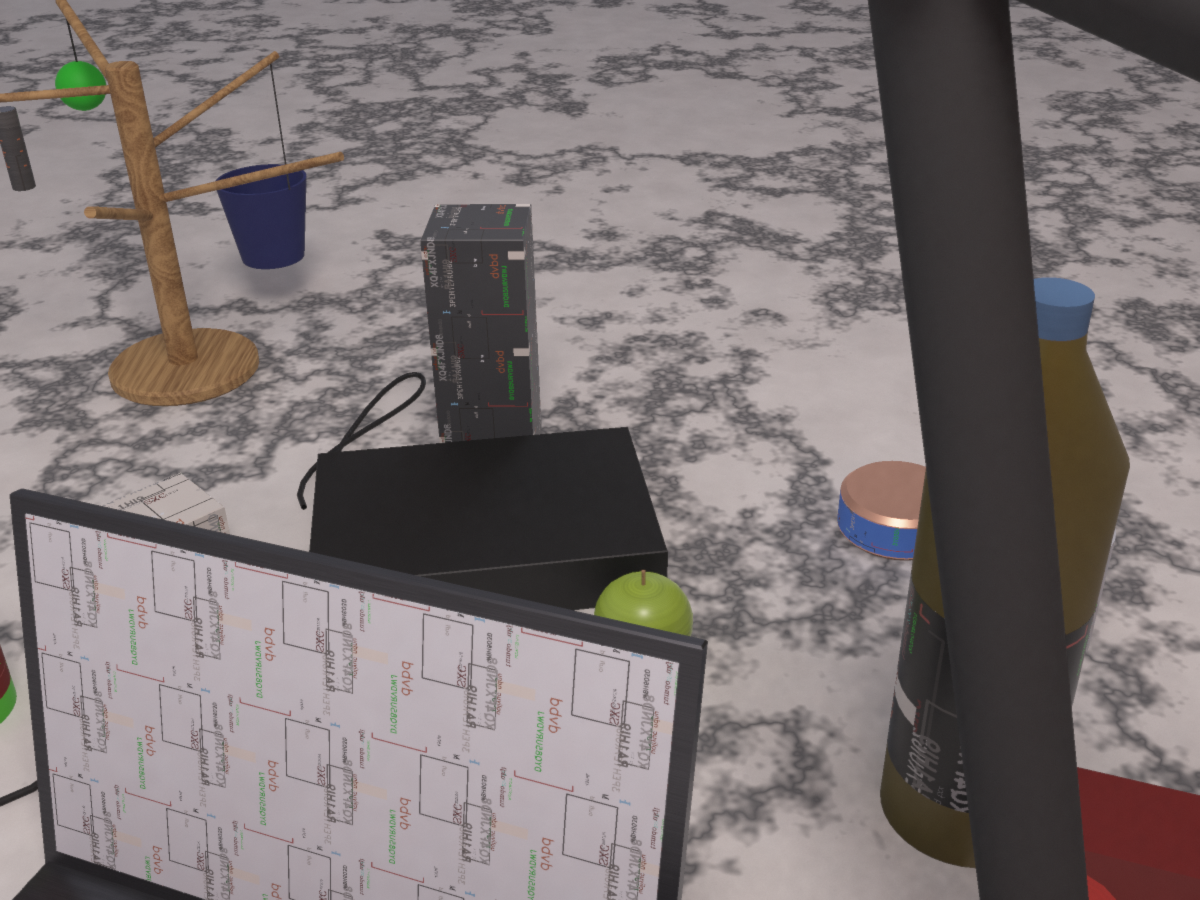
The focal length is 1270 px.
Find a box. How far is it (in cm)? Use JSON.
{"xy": [495, 513], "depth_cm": 88.0}
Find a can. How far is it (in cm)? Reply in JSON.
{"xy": [882, 508], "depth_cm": 89.1}
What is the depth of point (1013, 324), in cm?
40.3
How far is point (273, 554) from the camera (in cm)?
55.5
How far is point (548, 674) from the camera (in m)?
0.524
